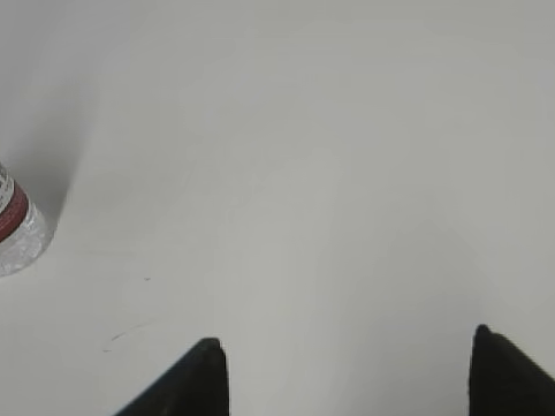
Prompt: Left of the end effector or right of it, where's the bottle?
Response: Left.

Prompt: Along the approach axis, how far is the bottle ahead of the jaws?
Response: 26.5 cm.

